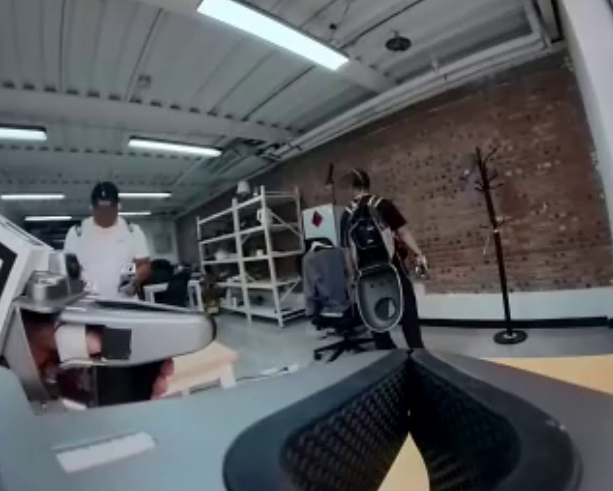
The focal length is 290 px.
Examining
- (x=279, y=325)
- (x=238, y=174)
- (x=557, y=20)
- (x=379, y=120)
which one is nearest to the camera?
(x=557, y=20)

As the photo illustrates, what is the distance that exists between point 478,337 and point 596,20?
105.80 inches

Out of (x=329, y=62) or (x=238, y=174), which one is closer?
(x=329, y=62)

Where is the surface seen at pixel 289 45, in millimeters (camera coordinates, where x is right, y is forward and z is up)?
(-211, 1926, 1443)

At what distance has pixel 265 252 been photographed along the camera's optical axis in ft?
15.89

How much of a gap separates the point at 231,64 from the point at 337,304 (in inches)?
100.79

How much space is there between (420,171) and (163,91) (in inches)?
120.38

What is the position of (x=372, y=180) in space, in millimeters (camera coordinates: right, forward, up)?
(791, 3525, 804)

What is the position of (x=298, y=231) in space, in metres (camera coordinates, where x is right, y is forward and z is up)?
(-0.124, 4.643, 0.220)

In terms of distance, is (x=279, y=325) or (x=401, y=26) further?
(x=279, y=325)

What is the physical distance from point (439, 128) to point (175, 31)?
8.825ft

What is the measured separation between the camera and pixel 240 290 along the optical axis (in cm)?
583.2

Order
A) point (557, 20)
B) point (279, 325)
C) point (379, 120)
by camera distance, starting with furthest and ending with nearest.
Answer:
point (279, 325) > point (379, 120) > point (557, 20)

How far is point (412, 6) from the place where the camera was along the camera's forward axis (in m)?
1.81

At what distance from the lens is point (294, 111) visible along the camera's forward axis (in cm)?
384.5

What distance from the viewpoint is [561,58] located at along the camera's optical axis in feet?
5.26

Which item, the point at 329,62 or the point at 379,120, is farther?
the point at 379,120

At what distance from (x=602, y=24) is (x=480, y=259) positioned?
2267 millimetres

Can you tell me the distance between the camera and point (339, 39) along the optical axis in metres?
2.32

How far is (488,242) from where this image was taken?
2451 millimetres

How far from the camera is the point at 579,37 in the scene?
836 mm

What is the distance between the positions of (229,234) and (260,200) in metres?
1.11

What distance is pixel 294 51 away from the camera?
200.2 centimetres
